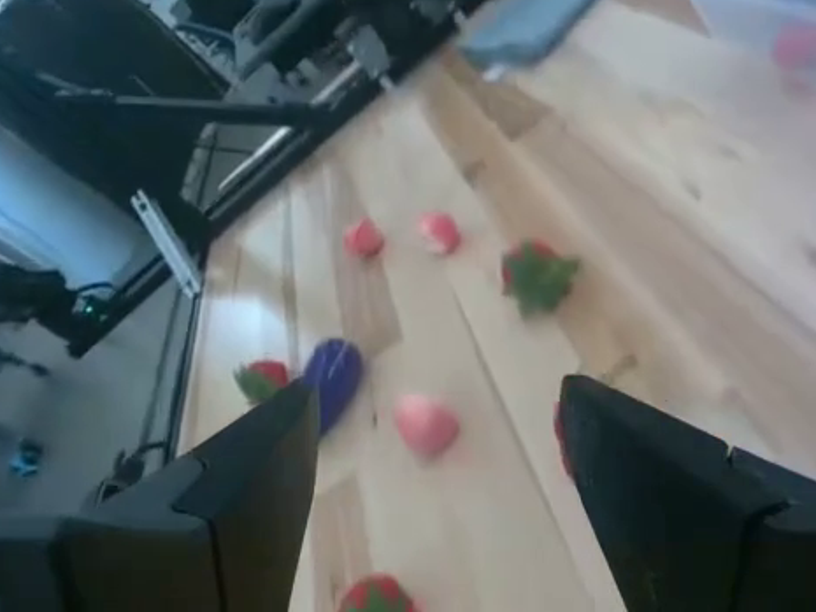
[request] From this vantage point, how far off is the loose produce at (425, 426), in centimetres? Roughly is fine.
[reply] From the viewpoint of this photo, the loose produce at (425, 426) is 29 centimetres away.
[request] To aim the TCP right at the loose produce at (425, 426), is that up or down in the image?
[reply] Going by the hand-eye camera, the hand must shift toward the loose produce at (425, 426) down.
